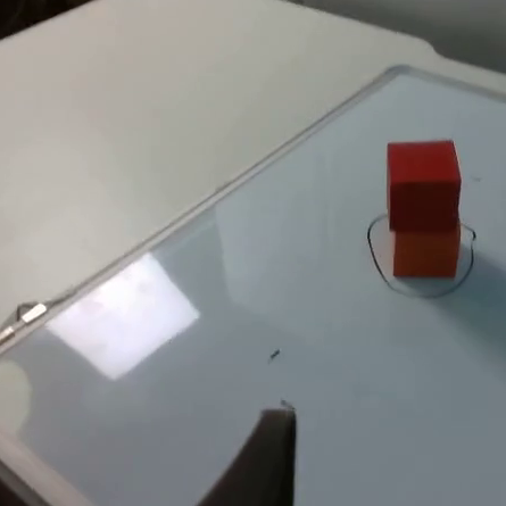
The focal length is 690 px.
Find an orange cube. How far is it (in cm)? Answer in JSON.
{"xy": [423, 255], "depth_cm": 52.7}
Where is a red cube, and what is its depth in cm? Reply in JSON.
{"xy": [423, 174], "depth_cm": 48.4}
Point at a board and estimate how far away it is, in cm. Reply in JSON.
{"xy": [446, 408], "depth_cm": 45.9}
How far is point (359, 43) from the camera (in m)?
0.87
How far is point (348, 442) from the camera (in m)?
0.44
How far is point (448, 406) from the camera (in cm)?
46.0
